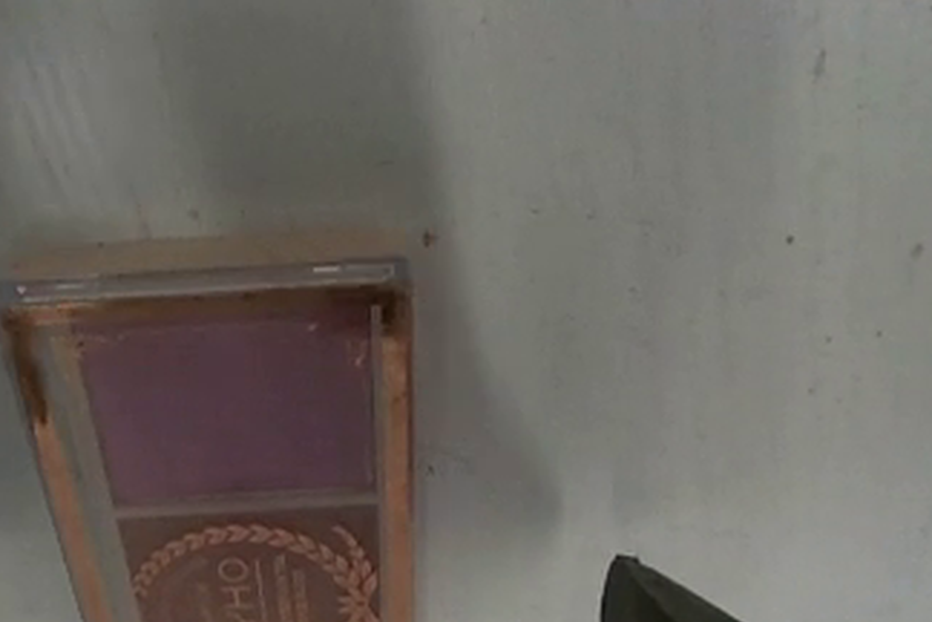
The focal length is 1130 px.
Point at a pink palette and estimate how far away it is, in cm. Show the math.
Location: (217, 404)
Edge pixels: (62, 532), (410, 526)
Span in pixels = sqrt((410 - 62)^2 + (532 - 526)^2) = 348 px
Actual span: about 4.7 cm
Depth = focal length * actual span / span in pixels = 1130 * 4.7 / 348 = 15.3 cm
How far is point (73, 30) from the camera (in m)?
0.112
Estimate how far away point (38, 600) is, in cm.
16.9
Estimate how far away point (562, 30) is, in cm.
11.3
